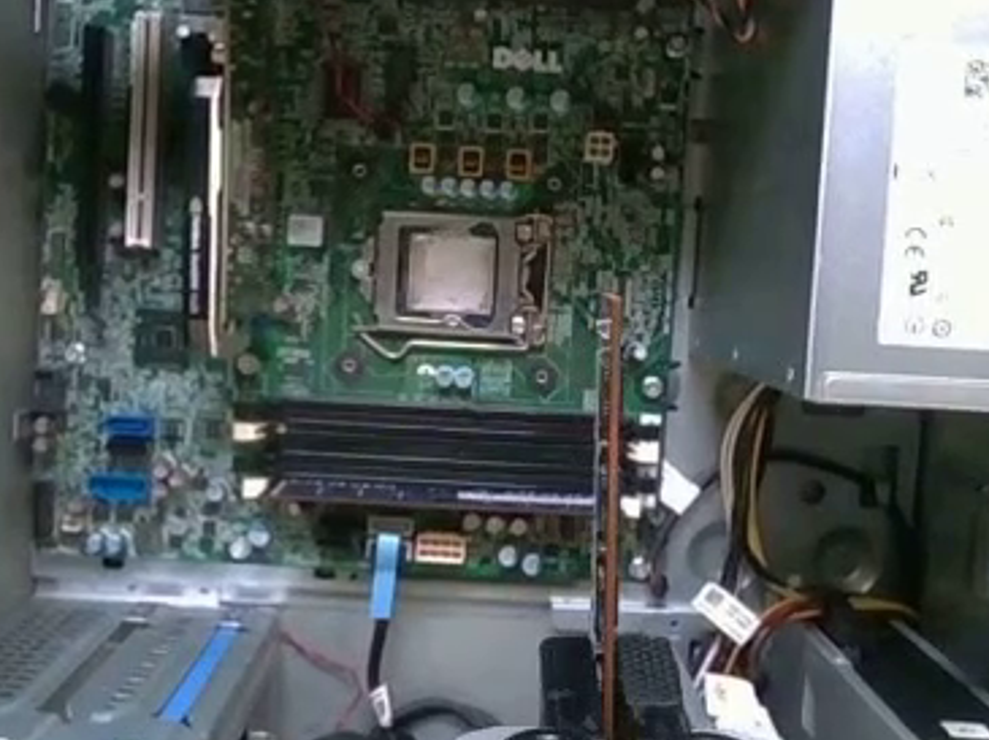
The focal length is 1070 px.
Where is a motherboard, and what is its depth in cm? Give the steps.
Pixel: (342, 226)
Edges: (43, 219), (676, 265)
Span in pixels = sqrt((676 - 43)**2 + (265 - 219)**2) = 635 px
Physical span ~ 24.3 cm
Distance = focal length * physical span / span in pixels = 1070 * 24.3 / 635 = 40.9 cm
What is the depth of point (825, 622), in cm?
38.1
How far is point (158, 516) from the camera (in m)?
0.417
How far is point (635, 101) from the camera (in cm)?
41.3
